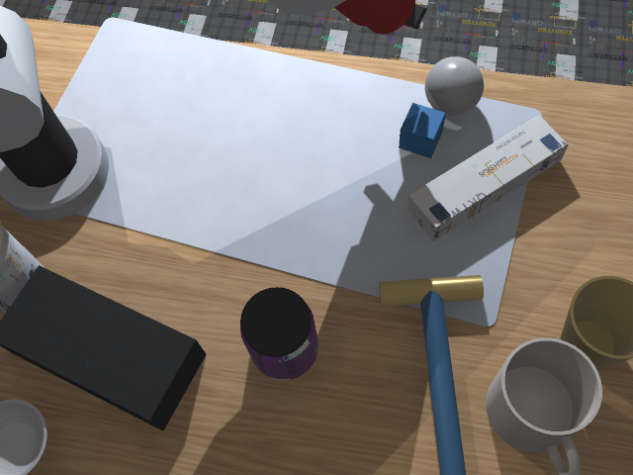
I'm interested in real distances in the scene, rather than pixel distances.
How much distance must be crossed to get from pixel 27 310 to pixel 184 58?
1.298 ft

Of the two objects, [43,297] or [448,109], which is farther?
[448,109]

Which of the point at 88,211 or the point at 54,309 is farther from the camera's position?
the point at 88,211

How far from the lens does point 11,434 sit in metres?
0.75

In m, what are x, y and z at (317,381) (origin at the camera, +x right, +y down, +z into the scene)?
(0.002, 0.153, 0.761)

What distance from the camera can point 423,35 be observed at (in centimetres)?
194.0

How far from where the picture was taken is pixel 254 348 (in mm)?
686

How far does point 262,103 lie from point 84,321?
1.165 feet

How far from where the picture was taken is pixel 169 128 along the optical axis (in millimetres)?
912

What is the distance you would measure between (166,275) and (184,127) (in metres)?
0.20

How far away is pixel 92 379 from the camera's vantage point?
0.72 m

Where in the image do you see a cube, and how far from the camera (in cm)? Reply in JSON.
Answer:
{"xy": [421, 130], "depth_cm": 83.8}

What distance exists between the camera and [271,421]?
29.38 inches

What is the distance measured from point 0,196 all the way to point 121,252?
0.18 metres

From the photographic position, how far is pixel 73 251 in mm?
846

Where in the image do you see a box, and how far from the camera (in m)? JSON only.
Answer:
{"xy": [486, 177], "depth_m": 0.812}

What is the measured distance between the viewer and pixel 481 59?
1892mm

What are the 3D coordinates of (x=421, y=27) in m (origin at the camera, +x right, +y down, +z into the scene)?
(0.287, -0.572, 1.952)

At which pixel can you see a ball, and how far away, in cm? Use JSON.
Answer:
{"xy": [454, 86], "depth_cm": 83.6}
